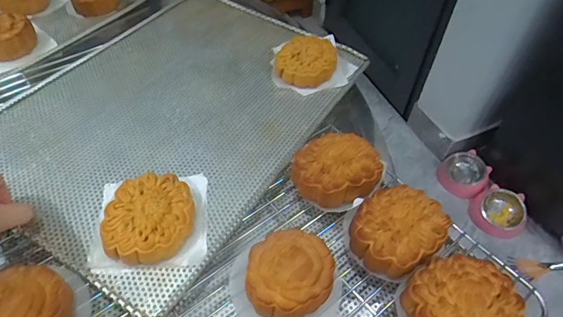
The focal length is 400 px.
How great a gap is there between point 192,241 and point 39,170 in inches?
7.25

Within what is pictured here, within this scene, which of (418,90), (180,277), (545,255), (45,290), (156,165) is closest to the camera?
(45,290)

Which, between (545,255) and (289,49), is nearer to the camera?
(289,49)

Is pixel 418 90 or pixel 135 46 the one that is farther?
pixel 418 90

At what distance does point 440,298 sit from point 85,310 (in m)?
0.287

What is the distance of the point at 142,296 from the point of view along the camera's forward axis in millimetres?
340

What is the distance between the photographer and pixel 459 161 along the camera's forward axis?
4.393 feet

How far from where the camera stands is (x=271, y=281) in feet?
1.046

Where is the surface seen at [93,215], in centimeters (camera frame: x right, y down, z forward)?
(-18.3, 5.6, 39.0)

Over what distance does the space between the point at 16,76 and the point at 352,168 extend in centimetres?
46.2

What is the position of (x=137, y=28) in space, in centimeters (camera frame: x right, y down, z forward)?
(-21.2, -19.2, 58.9)

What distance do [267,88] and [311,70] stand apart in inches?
2.39

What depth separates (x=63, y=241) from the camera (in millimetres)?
365

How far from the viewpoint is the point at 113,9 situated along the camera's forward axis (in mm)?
663

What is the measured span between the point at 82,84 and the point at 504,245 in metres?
1.269

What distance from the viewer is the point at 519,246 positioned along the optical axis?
1.221 metres

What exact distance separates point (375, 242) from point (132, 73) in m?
0.380

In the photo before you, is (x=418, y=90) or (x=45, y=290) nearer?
(x=45, y=290)

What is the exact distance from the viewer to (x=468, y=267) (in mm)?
331

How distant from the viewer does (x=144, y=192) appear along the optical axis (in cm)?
37.4

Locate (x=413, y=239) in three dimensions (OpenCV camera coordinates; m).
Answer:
(0.114, 0.070, 0.346)

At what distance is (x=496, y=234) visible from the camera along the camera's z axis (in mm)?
1270

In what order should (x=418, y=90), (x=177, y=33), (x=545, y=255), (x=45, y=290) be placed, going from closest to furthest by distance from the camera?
(x=45, y=290), (x=177, y=33), (x=545, y=255), (x=418, y=90)
